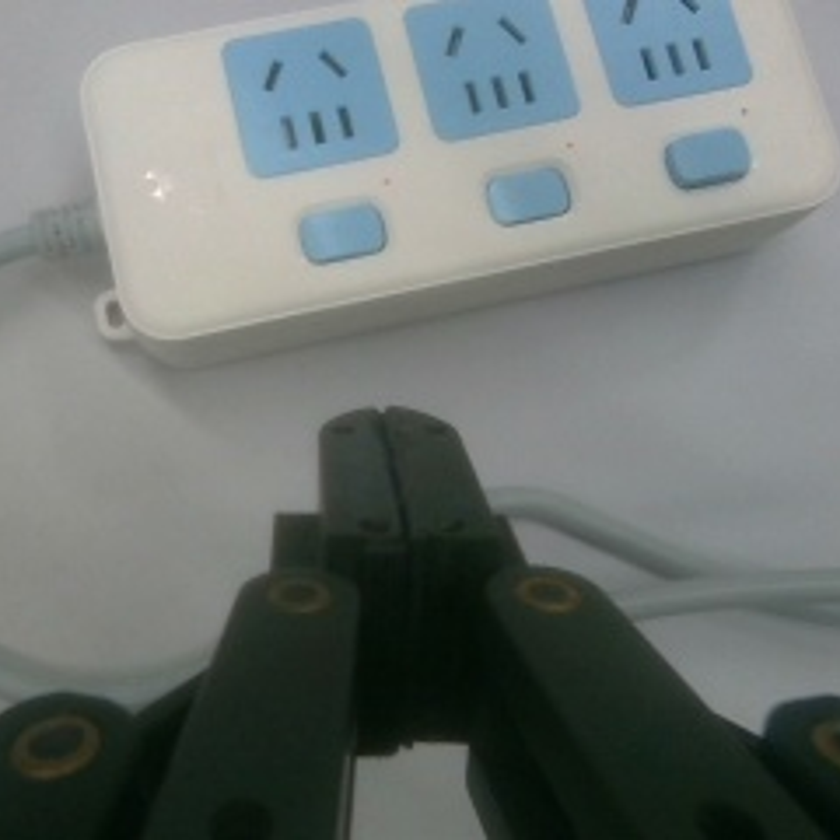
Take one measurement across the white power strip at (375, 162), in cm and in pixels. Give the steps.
Actual size ≈ 16.4 cm
Edges: (102, 217), (812, 75)
Size in pixels = √((812 − 102)² + (217 − 75)²) = 724 px
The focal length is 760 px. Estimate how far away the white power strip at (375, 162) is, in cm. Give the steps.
Distance = focal length × actual size / size in pixels = 760 × 16.4 / 724 = 17.2 cm
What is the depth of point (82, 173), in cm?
19.4
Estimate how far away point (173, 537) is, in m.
0.18
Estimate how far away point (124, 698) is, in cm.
17.2
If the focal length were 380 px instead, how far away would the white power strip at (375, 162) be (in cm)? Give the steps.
Distance = focal length × actual size / size in pixels = 380 × 16.4 / 724 = 8.6 cm
